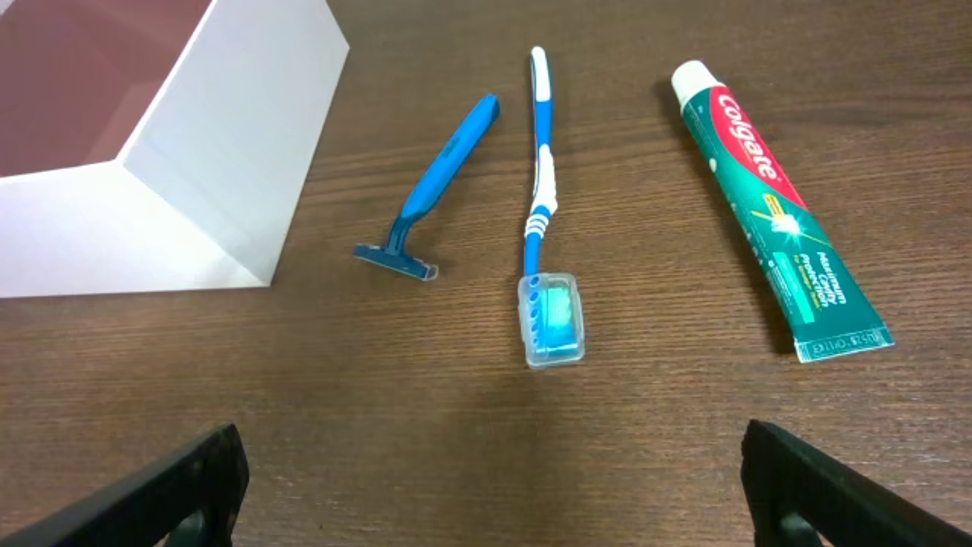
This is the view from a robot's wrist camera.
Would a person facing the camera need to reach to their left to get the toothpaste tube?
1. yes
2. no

1

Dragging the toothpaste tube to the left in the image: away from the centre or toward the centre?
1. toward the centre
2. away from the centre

1

